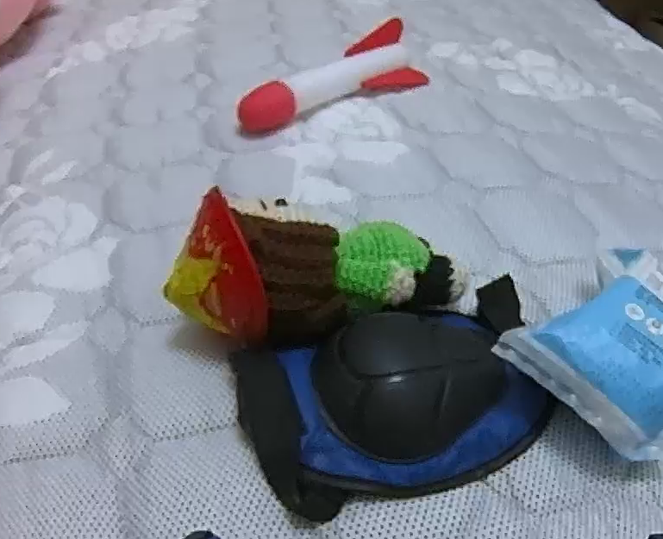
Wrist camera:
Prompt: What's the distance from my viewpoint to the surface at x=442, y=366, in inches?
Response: 10 in

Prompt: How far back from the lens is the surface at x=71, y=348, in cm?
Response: 29 cm

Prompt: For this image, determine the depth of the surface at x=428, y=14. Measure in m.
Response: 0.69 m

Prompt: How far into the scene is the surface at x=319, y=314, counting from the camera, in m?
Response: 0.27 m

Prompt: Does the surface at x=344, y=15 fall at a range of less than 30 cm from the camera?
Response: no

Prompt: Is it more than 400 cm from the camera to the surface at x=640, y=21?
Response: no

